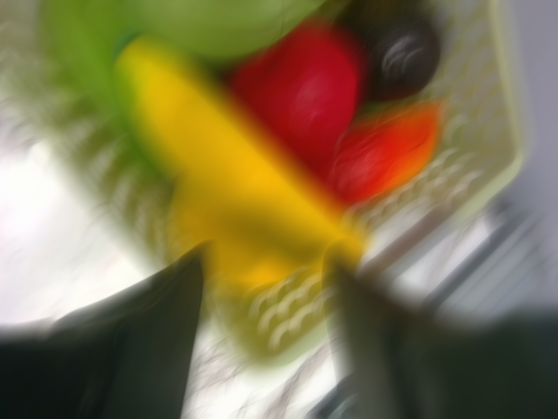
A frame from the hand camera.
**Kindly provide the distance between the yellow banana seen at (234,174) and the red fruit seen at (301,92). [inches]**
2.0 inches.

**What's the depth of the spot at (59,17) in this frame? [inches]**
5.6 inches.

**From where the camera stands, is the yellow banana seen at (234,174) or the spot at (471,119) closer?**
The yellow banana seen at (234,174).

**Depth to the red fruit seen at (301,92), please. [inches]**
6.0 inches.

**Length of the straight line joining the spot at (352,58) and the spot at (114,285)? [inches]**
7.6 inches.

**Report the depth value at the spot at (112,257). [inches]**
8.4 inches.

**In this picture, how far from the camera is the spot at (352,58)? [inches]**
6.4 inches.

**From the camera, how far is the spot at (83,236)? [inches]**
8.0 inches.

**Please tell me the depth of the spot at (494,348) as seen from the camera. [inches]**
1.5 inches.

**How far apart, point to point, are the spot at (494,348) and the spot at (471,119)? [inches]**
8.6 inches.

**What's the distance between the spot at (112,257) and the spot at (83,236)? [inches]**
0.8 inches.

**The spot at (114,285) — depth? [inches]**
8.6 inches.

